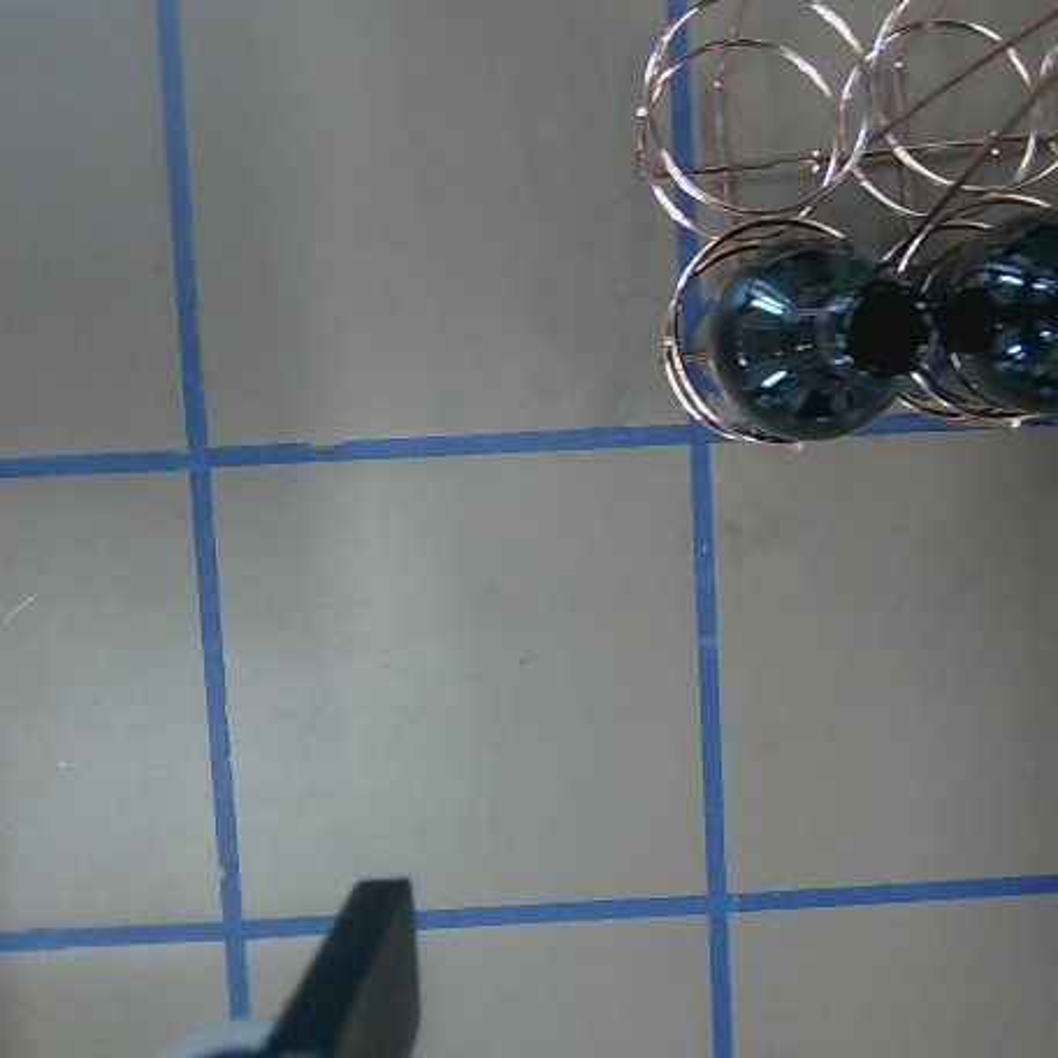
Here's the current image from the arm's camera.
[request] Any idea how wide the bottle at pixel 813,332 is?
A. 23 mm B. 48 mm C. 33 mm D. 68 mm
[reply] D.
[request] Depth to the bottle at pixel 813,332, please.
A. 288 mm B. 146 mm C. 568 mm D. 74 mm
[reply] A.
